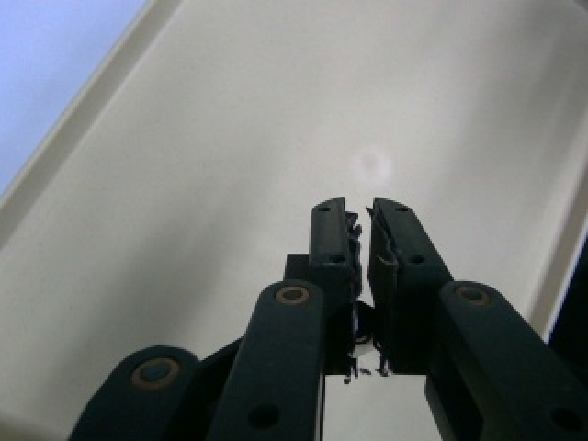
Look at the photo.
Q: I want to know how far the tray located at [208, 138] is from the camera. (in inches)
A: Roughly 7.9 inches.
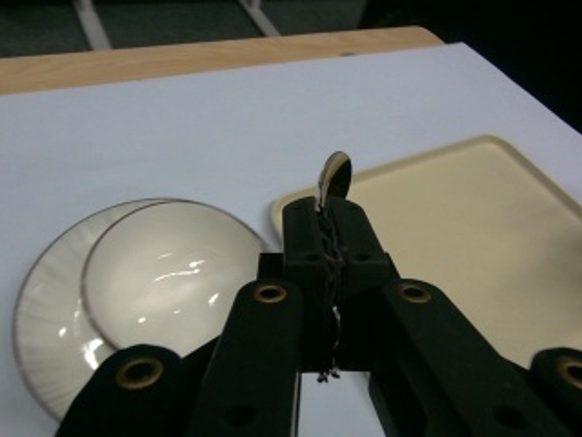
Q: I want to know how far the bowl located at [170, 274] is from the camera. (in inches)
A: Roughly 10.6 inches.
